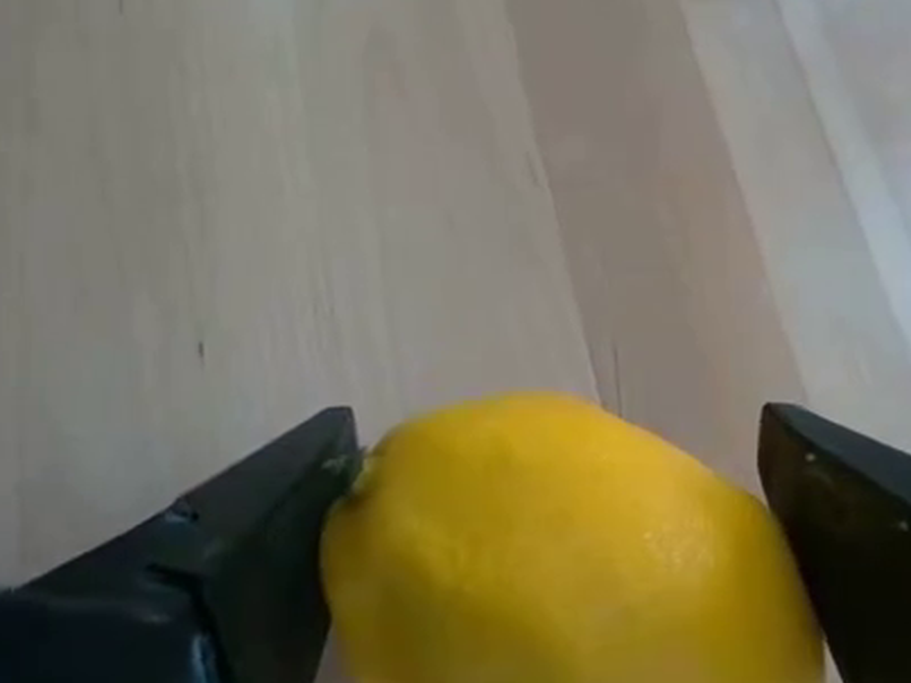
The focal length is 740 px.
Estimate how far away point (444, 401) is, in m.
0.125
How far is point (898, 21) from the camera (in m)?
0.208
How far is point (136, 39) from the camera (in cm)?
13.1
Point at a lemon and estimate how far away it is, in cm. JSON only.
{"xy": [564, 591], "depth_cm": 7.7}
